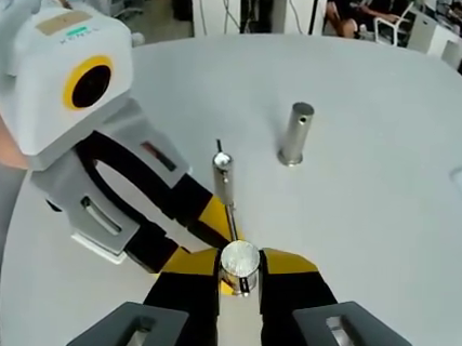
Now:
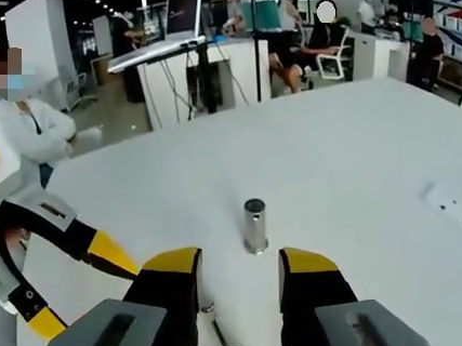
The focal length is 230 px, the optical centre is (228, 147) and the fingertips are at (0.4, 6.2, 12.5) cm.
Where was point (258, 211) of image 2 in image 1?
[306, 114]
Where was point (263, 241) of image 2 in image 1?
[298, 155]
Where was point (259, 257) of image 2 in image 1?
[290, 170]
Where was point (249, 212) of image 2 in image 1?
[296, 114]
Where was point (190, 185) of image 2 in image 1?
[233, 88]
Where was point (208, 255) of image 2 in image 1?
[237, 160]
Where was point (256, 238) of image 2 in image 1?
[294, 148]
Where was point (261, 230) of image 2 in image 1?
[301, 140]
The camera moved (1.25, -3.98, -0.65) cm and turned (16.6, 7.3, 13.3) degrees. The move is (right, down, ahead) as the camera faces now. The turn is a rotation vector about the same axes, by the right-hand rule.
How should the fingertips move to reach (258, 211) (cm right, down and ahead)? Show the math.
Same point in image 1: (306, 114)
Lens distortion: too large to triangulate
Depth ≈ 19.3 cm
Right of the camera ≈ 2.6 cm
Down from the camera ≈ 5.5 cm
Offset = (right, down, depth) - fingertips = (2.6, 5.5, 19.3) - (0.4, 6.2, 12.5) = (2.2, -0.7, 6.8) cm
If I closed now, would that point be between the fingertips? no
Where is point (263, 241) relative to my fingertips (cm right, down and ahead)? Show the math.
Same point in image 1: (298, 155)
Lens distortion: too large to triangulate
Depth ≈ 21.9 cm
Right of the camera ≈ 3.5 cm
Down from the camera ≈ 9.6 cm
Offset = (right, down, depth) - fingertips = (3.5, 9.6, 21.9) - (0.4, 6.2, 12.5) = (3.1, 3.4, 9.4) cm
If I closed now, would that point be between the fingertips? no
